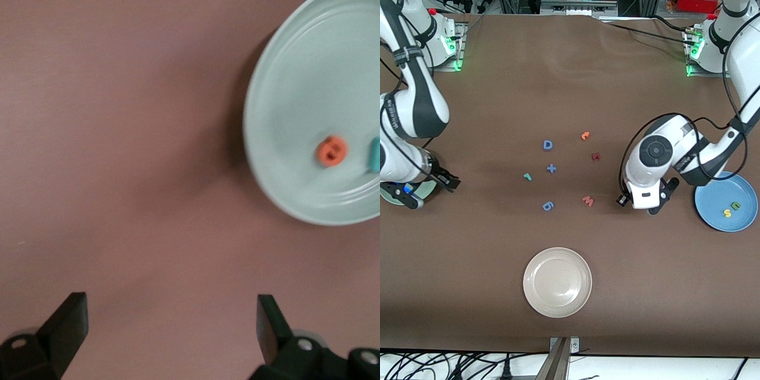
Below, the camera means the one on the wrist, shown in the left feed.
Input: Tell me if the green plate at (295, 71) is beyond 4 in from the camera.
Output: Yes.
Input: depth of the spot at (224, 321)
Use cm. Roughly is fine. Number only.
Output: 33
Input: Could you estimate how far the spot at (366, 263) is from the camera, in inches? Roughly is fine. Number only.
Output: 13
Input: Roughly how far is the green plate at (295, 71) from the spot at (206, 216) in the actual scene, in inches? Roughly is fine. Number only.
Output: 6
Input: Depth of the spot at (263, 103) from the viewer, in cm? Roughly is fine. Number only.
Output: 25
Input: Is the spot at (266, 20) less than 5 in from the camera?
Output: No.
